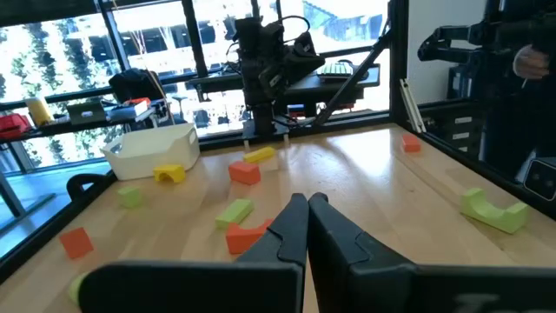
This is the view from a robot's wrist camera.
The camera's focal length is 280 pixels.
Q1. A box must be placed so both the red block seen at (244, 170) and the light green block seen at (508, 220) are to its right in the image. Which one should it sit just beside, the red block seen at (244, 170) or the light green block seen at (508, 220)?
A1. The red block

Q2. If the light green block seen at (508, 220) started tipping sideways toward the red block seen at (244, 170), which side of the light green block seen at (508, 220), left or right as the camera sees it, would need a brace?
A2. Left

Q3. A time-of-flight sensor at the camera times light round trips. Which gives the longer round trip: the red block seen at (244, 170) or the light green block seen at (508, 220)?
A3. The red block

